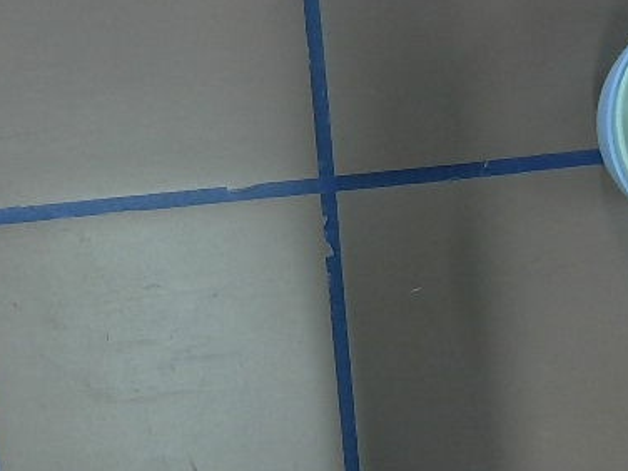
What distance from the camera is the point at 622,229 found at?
0.509 m

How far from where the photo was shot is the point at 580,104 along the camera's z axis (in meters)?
0.496

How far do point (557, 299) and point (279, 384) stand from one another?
0.623 ft

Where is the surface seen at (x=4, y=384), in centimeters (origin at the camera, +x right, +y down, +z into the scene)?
(-20.5, 9.9, 50.6)

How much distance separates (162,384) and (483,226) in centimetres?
23.4

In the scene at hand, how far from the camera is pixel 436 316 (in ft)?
1.678

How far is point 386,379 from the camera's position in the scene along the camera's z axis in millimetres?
516

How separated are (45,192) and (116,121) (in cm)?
6.5

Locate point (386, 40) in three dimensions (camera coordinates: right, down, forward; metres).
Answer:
(0.045, -0.121, 0.483)

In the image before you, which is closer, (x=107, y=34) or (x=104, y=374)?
(x=107, y=34)

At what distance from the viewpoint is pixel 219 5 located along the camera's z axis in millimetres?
476

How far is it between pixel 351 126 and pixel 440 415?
0.658 feet

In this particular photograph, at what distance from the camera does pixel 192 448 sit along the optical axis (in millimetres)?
518

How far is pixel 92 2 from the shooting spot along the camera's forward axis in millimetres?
472

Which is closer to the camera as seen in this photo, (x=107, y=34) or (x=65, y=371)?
(x=107, y=34)

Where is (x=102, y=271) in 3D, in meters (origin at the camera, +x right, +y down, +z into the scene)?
(-0.137, 0.023, 0.497)

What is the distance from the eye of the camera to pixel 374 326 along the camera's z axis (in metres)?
0.511

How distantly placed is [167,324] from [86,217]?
3.43 inches

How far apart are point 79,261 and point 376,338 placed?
0.656 feet

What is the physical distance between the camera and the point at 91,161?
0.486 meters
